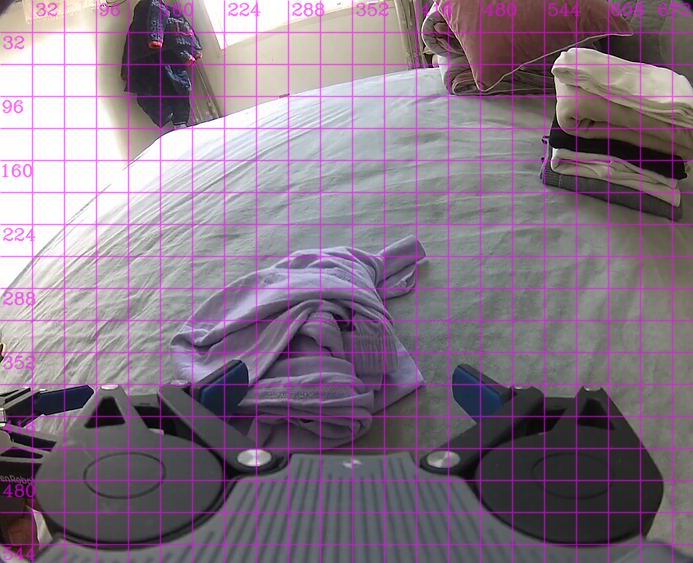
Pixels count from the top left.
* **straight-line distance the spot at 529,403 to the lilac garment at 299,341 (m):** 0.14
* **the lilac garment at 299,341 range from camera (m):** 0.19
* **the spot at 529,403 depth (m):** 0.07
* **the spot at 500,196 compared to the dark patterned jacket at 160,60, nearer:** spot at 500,196
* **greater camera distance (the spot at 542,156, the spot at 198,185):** spot at 198,185
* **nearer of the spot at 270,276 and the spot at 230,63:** spot at 270,276
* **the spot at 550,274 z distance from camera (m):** 0.23
